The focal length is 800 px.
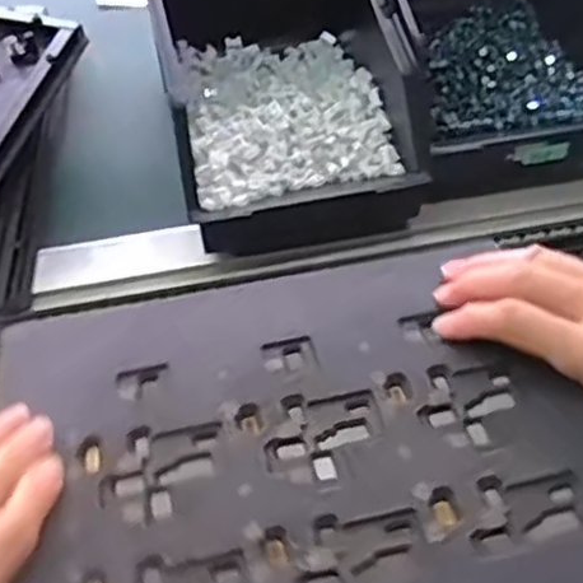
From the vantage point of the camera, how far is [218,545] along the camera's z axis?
32.0 cm

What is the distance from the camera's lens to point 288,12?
63.4cm

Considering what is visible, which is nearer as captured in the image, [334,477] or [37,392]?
[334,477]

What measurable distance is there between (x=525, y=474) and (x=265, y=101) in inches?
12.56

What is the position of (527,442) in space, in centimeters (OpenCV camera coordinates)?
(10.6, 6.8, 35.4)

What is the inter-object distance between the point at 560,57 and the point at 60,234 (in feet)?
1.27

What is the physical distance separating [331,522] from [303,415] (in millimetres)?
57

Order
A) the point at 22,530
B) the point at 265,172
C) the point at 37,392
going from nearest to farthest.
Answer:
the point at 22,530
the point at 37,392
the point at 265,172

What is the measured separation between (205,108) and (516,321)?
0.917 ft

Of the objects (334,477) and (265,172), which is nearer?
(334,477)

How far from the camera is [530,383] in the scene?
376 mm

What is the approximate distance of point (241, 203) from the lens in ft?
1.66

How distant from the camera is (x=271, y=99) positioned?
551 millimetres

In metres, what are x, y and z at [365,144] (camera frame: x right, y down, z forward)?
(0.050, -0.098, 0.536)

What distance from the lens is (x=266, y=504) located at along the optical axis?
33.6 cm

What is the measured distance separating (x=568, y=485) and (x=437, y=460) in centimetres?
5.7

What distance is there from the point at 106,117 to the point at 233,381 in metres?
0.34

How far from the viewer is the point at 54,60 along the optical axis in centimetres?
56.3

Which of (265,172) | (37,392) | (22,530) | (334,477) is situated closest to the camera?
(22,530)

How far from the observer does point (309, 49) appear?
63.7 cm

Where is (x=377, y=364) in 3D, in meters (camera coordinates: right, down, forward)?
(0.042, 0.036, 0.388)

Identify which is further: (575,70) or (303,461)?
(575,70)

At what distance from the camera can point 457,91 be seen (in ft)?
1.94
